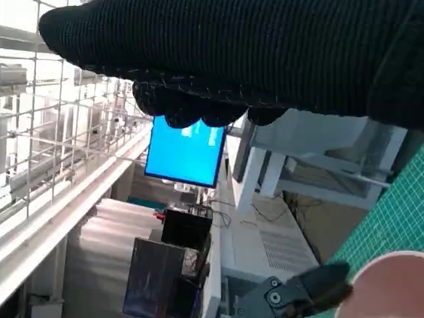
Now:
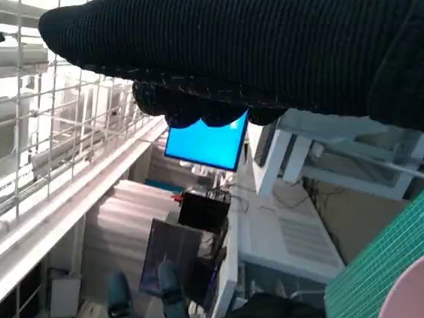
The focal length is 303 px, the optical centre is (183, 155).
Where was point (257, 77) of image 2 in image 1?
on the gripper
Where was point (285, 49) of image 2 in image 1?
on the gripper
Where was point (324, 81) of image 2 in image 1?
on the gripper
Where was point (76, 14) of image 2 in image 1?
on the gripper
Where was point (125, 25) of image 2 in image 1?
on the gripper
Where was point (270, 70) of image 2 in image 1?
on the gripper
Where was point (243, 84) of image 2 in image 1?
on the gripper
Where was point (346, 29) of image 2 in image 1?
on the gripper
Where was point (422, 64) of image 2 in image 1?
on the gripper
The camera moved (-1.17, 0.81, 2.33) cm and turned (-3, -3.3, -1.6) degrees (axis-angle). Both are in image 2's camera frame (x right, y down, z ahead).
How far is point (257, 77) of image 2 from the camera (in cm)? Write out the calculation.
Same point in image 1: it moves with the camera, so can't triangulate
Depth ≈ 6.1 cm
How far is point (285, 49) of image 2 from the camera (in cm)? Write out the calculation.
Same point in image 1: it moves with the camera, so can't triangulate
Depth ≈ 5.8 cm
